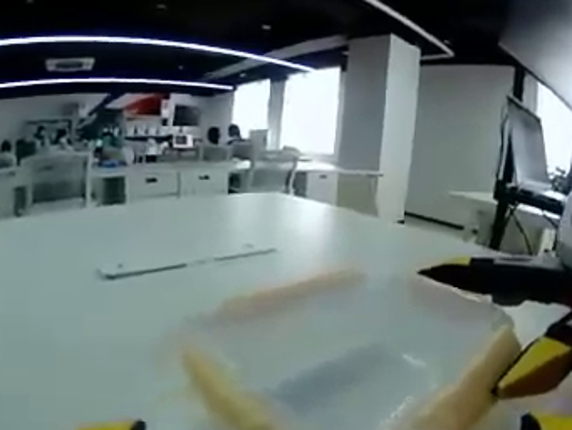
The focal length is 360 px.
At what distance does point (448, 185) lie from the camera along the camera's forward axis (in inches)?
189.29

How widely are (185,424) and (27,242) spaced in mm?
614

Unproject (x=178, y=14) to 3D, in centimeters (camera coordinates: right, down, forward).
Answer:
(-150.2, -271.6, 406.8)

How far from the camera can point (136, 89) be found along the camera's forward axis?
644.2 centimetres

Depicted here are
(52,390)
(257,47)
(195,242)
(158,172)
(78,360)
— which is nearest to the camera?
(52,390)

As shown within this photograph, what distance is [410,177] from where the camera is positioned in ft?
17.091

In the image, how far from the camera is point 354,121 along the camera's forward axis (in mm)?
4858

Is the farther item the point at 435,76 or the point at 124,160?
the point at 435,76

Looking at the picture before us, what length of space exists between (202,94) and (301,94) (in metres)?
2.043

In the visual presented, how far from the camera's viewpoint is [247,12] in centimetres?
416.9

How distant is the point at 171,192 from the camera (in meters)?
2.520

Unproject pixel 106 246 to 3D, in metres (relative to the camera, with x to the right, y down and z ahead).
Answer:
(-0.334, 0.047, 0.595)

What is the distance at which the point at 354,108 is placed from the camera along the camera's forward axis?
4836 mm

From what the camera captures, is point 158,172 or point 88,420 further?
point 158,172

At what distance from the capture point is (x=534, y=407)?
209 millimetres

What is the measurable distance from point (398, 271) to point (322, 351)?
278 millimetres

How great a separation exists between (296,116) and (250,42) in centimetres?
153.2
